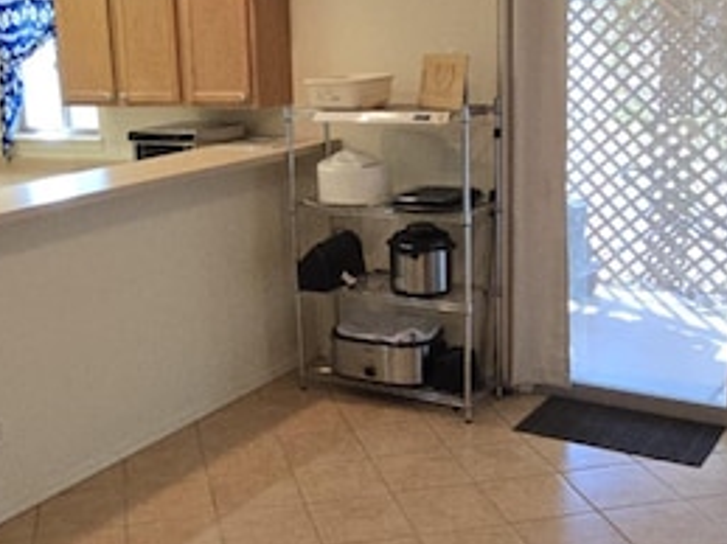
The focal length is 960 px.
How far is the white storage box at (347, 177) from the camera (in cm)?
434.4
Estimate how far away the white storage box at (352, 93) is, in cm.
423.0
